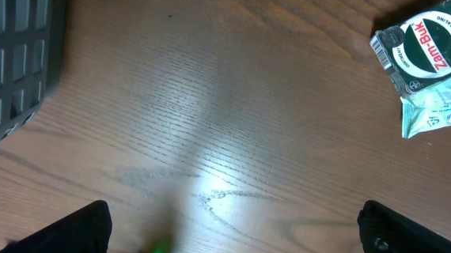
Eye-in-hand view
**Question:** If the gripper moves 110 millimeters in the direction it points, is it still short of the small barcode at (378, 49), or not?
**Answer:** yes

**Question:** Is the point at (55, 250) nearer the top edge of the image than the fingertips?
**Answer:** No.

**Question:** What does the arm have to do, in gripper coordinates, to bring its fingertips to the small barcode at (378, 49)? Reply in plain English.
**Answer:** The TCP reaches the small barcode at (378, 49) after a tool-frame translation of 5.2 inches to the right, 1.3 inches up and 6.5 inches forward.

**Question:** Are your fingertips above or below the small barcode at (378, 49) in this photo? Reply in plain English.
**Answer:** The fingertips appear below the small barcode at (378, 49) in the photo.

